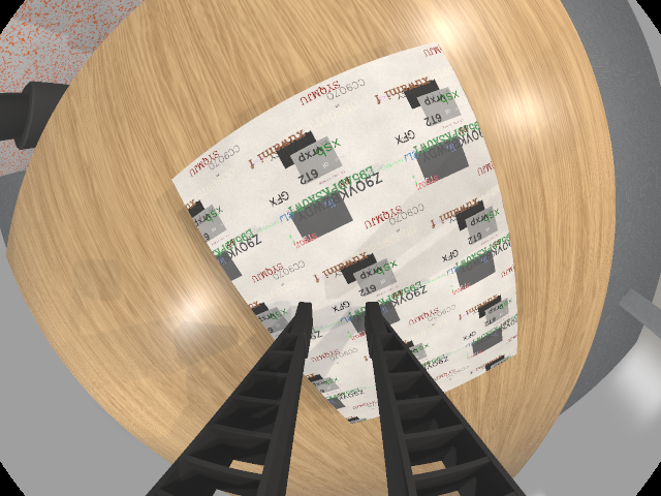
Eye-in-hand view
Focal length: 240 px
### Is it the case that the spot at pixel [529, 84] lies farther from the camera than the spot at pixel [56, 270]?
no

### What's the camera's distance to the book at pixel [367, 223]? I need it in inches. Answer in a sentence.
The camera is 4.8 inches from the book at pixel [367, 223].

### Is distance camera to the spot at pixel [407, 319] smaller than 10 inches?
yes

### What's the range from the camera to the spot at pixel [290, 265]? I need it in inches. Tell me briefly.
About 5.1 inches from the camera.

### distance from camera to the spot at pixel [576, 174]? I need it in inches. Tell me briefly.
5.2 inches, roughly.

